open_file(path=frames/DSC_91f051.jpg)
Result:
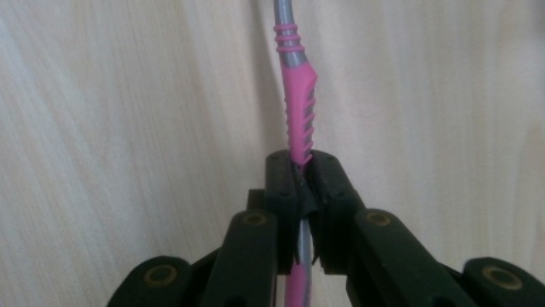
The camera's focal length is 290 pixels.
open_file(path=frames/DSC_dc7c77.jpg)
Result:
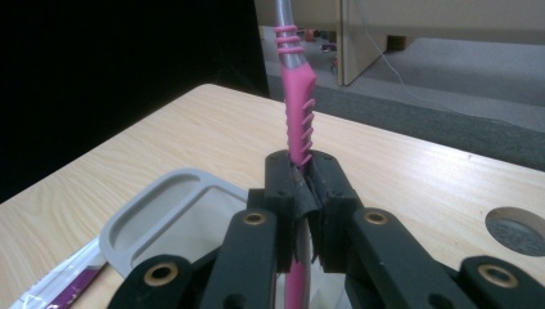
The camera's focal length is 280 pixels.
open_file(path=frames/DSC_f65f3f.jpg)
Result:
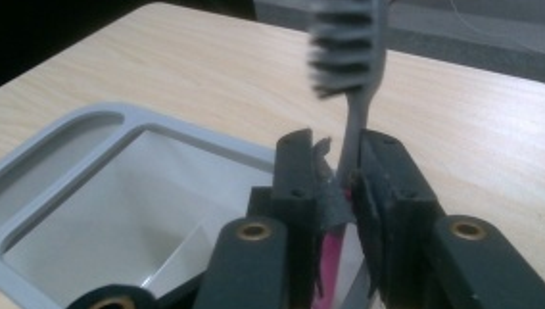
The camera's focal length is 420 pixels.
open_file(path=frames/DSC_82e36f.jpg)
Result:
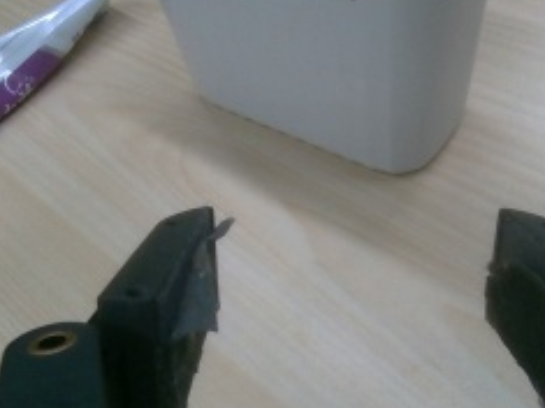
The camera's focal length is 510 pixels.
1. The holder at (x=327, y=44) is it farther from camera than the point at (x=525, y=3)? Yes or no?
No
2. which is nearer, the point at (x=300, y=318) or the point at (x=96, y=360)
Measured from the camera, the closer of the point at (x=300, y=318) and the point at (x=96, y=360) is the point at (x=96, y=360).
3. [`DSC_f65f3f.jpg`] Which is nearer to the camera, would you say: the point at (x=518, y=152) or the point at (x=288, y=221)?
Of the two, the point at (x=518, y=152) and the point at (x=288, y=221), the one nearest the camera is the point at (x=288, y=221).
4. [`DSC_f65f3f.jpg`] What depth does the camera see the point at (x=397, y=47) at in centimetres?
Along the camera's viewing axis, the point at (x=397, y=47) is 151.6 cm out.
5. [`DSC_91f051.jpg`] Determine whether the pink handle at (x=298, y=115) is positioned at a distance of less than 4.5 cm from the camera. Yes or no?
No
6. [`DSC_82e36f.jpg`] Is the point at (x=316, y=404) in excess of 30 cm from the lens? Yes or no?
No
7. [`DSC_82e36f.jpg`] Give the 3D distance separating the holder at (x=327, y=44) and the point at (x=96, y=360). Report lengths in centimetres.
The straight-line distance between the holder at (x=327, y=44) and the point at (x=96, y=360) is 16.0 cm.
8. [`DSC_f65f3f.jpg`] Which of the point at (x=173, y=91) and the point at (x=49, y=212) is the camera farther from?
As for the point at (x=173, y=91) and the point at (x=49, y=212), the farther away is the point at (x=173, y=91).
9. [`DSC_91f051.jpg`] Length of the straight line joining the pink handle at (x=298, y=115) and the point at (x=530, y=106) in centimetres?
The vector from the pink handle at (x=298, y=115) to the point at (x=530, y=106) has a length of 12.4 cm.
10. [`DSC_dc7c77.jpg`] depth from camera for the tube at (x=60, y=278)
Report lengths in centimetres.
Looking through the camera, the tube at (x=60, y=278) is about 25.4 cm away.
